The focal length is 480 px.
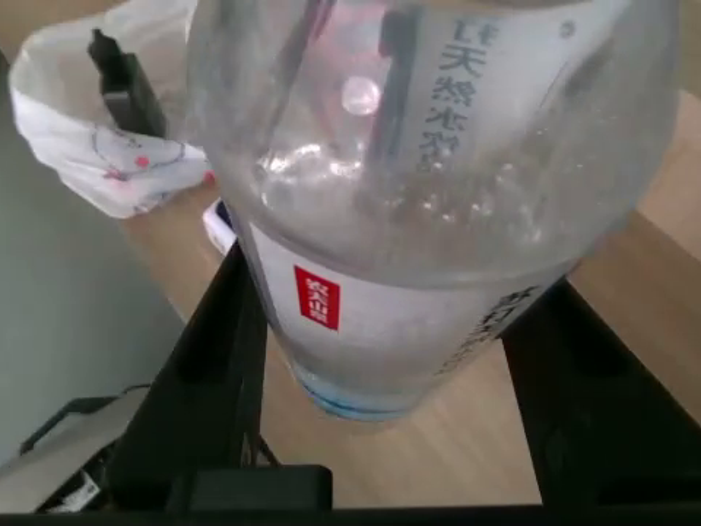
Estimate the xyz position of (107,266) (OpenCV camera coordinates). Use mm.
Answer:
(-685, 10, 1310)

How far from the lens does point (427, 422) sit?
0.456 m

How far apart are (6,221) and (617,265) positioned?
157.2 centimetres

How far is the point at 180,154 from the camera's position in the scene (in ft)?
1.696

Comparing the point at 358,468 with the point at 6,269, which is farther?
the point at 6,269

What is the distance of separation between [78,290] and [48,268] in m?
0.122

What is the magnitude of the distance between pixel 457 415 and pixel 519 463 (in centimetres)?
6.8

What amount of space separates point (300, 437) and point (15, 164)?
1524 millimetres

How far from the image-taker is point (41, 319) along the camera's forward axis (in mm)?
1236

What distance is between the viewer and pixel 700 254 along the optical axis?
515 millimetres

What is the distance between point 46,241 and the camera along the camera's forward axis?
134.4 centimetres

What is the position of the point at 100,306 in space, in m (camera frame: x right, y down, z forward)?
(-0.676, 0.116, 1.255)

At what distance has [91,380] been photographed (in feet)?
3.835

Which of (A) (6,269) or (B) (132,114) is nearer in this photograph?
(B) (132,114)

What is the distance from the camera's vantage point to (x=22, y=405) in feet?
3.731

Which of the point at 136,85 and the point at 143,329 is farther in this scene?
the point at 143,329

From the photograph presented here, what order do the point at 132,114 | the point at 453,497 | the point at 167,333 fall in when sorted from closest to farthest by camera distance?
the point at 453,497, the point at 132,114, the point at 167,333

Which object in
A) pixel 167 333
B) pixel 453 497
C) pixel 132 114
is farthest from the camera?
pixel 167 333

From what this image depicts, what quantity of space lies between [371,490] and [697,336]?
0.367m

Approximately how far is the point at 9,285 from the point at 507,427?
1377 mm

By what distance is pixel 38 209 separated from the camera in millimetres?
1393

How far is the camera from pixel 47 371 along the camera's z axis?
3.857 ft

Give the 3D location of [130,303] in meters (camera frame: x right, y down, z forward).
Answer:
(-0.594, 0.108, 1.261)
